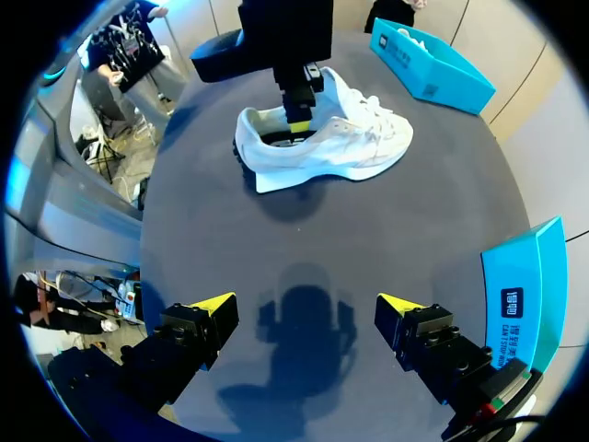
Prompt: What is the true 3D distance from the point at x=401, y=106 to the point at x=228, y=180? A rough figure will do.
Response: 0.42 metres

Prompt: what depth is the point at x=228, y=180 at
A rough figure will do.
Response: 0.30 metres

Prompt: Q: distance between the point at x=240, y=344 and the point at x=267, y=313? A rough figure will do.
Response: 0.07 metres

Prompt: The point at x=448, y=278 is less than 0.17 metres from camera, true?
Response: no

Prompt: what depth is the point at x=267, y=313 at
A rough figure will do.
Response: 0.24 metres

